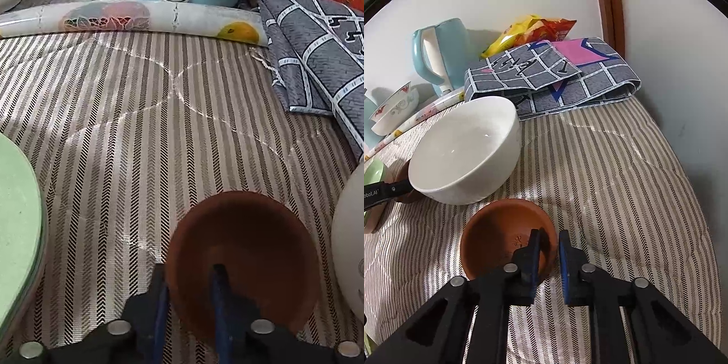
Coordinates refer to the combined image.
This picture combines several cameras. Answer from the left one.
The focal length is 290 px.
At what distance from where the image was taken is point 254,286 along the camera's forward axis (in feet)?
0.431

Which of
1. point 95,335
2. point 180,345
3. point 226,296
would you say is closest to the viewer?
point 95,335

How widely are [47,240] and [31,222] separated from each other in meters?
0.010

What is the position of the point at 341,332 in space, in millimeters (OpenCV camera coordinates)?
(92, 86, 130)

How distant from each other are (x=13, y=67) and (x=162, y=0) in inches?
5.69

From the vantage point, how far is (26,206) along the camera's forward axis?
10.5cm

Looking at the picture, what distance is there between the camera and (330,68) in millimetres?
169

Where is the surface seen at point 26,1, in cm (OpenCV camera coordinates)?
(-19.4, -22.9, 26.5)

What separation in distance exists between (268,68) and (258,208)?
15.3cm

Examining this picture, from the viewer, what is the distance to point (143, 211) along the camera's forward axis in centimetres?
15.2

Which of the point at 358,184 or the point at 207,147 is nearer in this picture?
the point at 358,184

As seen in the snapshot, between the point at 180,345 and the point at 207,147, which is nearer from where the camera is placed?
the point at 180,345

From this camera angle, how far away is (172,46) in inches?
9.21

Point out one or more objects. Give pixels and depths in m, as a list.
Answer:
- folded grey checked cloth (356, 63): 0.159 m
- small brown bowl (249, 249): 0.134 m
- floral mat (100, 17): 0.214 m

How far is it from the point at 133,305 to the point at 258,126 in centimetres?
15.5

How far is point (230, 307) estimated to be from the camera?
8.8 centimetres

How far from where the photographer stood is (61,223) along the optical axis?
0.141 meters

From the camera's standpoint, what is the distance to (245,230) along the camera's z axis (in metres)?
0.133
